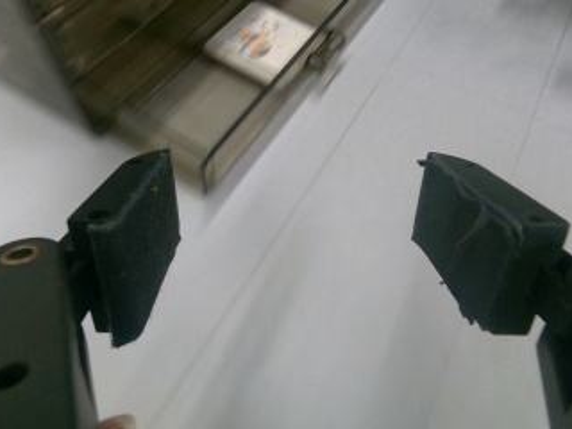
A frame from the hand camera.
1. How far are the surface at [361, 127] and the surface at [36, 20] from each other?
About 6.5 inches.
2. For the log: distance between the surface at [510, 361] and the surface at [549, 68]?
About 8.0 inches.
3. Give me the range from the camera to the surface at [361, 127].
About 9.0 inches.
